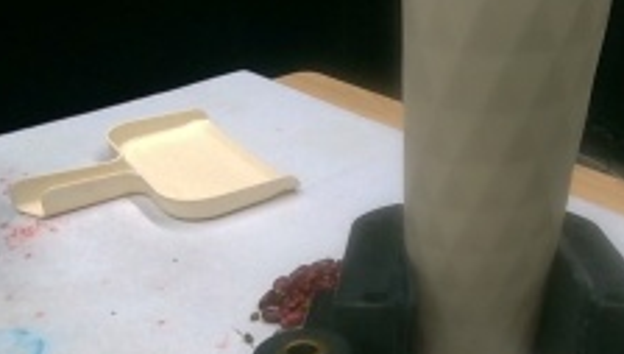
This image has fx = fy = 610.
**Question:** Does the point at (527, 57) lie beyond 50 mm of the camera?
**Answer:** yes

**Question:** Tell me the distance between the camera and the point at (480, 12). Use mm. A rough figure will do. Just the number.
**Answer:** 63

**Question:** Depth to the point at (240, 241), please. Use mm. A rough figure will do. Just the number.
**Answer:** 442

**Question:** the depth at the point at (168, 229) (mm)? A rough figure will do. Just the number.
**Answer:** 459

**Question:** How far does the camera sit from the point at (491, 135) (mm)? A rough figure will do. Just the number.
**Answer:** 69

